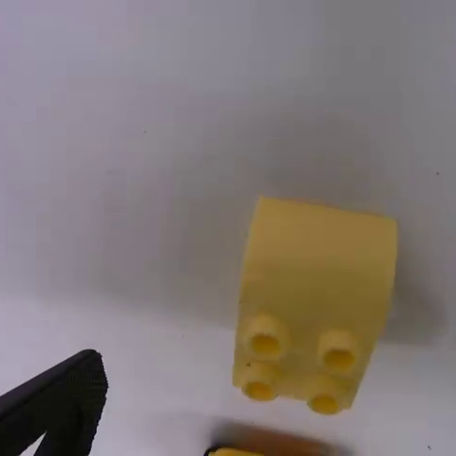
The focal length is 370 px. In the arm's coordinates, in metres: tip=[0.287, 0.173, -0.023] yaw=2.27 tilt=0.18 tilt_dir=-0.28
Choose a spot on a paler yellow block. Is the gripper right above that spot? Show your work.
Paler yellow block: at (320, 263)
Going straight down, the gripper lands at: (283, 369)
Offset right in the picture ≈ 0.008 m
Offset up in the picture ≈ 0.034 m
Picture right, in the arm's axes = (cos(yaw), sin(yaw)) = (cos(2.27), sin(2.27)) = (-0.644, 0.765)
Picture up, in the arm's axes = (-sin(yaw), cos(yaw)) = (-0.765, -0.644)
Move = offset right × picture right + offset up × picture up = 0.008 × (-0.644, 0.765) + 0.034 × (-0.765, -0.644) = (-0.031, -0.016) m
New position = tip + move = (0.287, 0.173) + (-0.031, -0.016) = (0.256, 0.157) m
Length of the move = √((-0.031)² + (-0.016)²) = 0.035 m
Lined up (within 0.02 m)? 0.035 ≥ 0.02, so no
